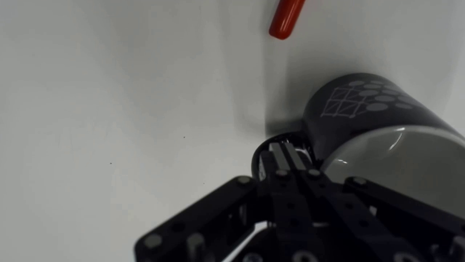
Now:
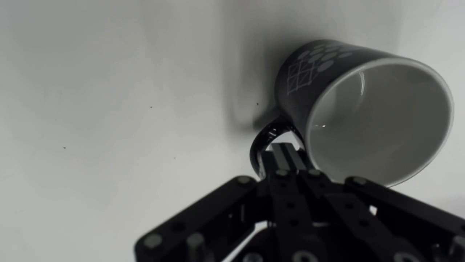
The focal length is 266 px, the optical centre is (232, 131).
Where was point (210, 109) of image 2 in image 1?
[237, 144]
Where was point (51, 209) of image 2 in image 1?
[98, 211]
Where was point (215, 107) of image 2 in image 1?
[242, 142]
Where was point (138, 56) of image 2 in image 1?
[173, 92]
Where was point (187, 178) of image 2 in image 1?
hidden
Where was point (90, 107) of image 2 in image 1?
[131, 132]
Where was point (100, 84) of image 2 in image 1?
[140, 113]
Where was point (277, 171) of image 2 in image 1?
on the gripper
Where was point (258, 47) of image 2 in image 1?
[288, 90]
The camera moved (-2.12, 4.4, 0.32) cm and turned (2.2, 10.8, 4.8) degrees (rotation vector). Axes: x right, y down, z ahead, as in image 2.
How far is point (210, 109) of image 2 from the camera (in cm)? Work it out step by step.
Same point in image 1: (237, 144)
Lens distortion: small
Corrected for the turn = (237, 144) rotated by (-2.2, -10.8, -4.8) degrees = (188, 156)
Disparity in y = 156 - 109 = 47 px
Pixels from centre = 156 - 131 = 25 px
Depth = (focal length × move down - pixels from centre × move ahead) / disparity = (266 × 4.4 - 25 × 0.32) / 47 = (1170.4 - 8) / 47 = 1162.4 / 47 = 24.7 cm
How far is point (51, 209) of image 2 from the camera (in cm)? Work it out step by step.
Same point in image 1: (98, 211)
Lens distortion: small
Corrected for the turn = (98, 211) rotated by (-2.2, -10.8, -4.8) degrees = (34, 248)
Disparity in y = 248 - 209 = 39 px
Pixels from centre = 248 - 131 = 117 px
Depth = (focal length × move down - pixels from centre × move ahead) / disparity = (266 × 4.4 - 117 × 0.32) / 39 = (1170.4 - 37.44) / 39 = 1132.96 / 39 = 29.1 cm
